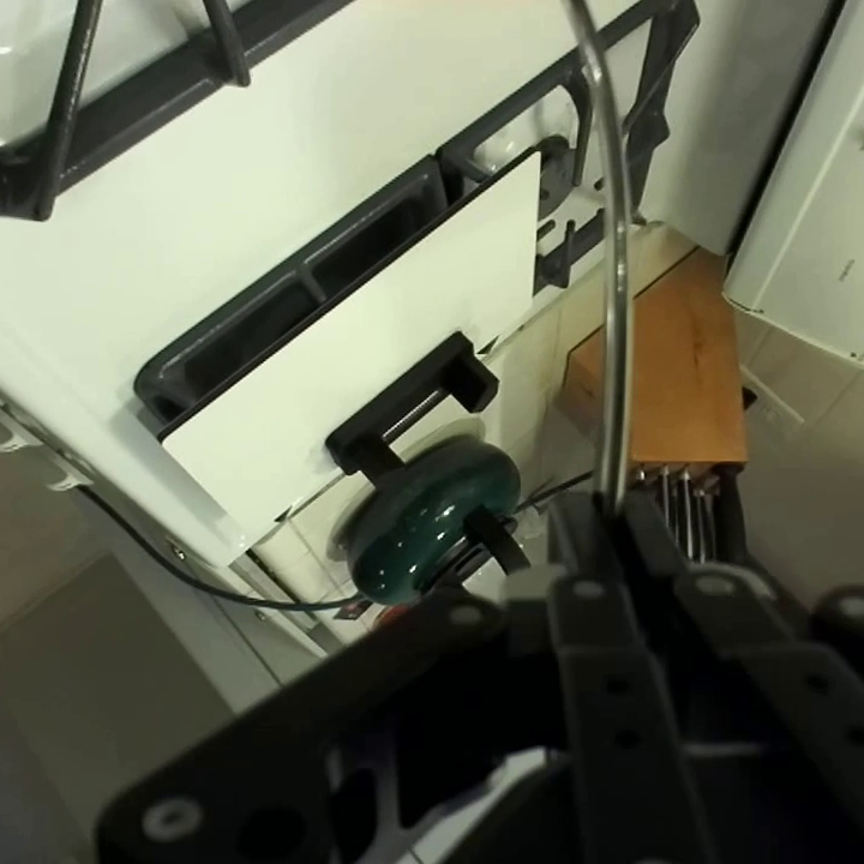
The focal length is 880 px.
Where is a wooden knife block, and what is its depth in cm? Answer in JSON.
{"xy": [685, 359], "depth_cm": 97.6}
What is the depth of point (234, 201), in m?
0.46
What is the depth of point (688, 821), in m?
0.07
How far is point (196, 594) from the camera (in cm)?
166.0
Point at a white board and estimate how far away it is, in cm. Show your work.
Position in the image: (372, 347)
Edge pixels: (208, 492), (536, 235)
Span in pixels = √((536 − 208)² + (492 − 235)²) = 417 px
Physical span ≈ 30.7 cm
Depth = focal length × physical span / span in pixels = 880 × 30.7 / 417 = 64.8 cm
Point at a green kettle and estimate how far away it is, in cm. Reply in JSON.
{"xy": [426, 516], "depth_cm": 89.8}
